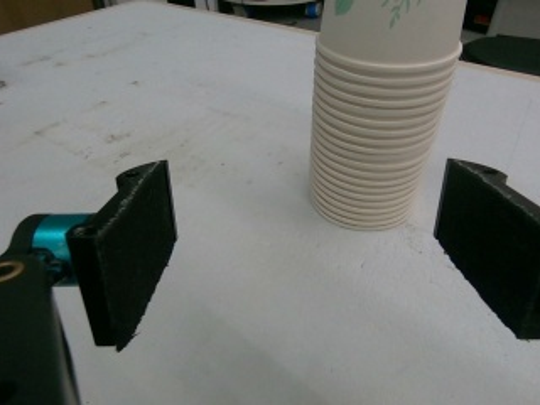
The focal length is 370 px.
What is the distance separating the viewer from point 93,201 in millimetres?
258

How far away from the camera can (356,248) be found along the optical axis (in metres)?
0.22

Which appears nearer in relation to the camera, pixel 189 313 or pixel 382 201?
pixel 189 313

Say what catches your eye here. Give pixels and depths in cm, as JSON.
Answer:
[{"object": "paper cups", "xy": [378, 127], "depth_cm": 18.0}]

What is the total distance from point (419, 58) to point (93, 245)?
0.498ft

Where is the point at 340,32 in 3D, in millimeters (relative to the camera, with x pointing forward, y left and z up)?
(168, -32, 78)

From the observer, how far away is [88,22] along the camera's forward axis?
0.59 m

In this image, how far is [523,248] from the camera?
0.08 m

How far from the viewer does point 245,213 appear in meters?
0.24

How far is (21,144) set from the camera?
318 millimetres

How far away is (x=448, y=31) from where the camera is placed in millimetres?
158

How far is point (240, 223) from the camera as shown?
0.24 metres

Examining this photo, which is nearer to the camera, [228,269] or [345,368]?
[345,368]

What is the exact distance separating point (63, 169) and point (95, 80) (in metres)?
0.17

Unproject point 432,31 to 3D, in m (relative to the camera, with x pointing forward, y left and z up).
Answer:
(0.154, -0.069, 0.073)

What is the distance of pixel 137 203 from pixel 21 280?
29mm

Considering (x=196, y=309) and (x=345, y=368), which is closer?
(x=345, y=368)

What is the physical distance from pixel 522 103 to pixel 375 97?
0.27 metres
